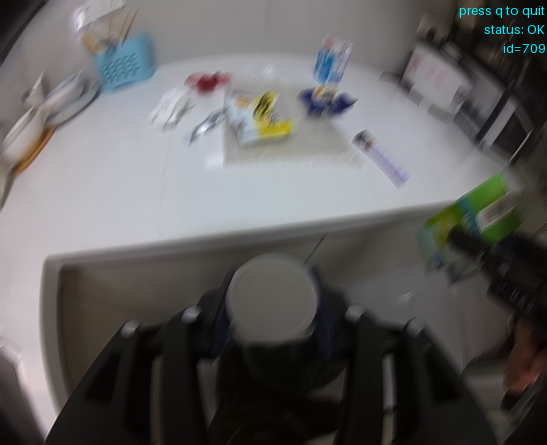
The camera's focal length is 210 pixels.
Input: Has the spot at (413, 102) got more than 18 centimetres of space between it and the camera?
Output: yep
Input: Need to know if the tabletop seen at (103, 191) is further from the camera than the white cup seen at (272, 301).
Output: yep
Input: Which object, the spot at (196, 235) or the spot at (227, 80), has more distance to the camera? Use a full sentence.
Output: Of the spot at (196, 235) and the spot at (227, 80), the camera is farther from the spot at (227, 80).
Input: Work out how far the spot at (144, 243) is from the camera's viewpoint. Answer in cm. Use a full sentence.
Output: The spot at (144, 243) has a depth from the camera of 18.5 centimetres.
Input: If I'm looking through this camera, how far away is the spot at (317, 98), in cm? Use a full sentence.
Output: Along the camera's viewing axis, the spot at (317, 98) is 29.8 centimetres out.
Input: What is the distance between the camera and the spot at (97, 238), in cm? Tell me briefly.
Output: The depth of the spot at (97, 238) is 18.0 centimetres.
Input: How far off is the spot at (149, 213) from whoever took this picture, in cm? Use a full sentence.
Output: The spot at (149, 213) appears at a camera distance of 20.1 centimetres.
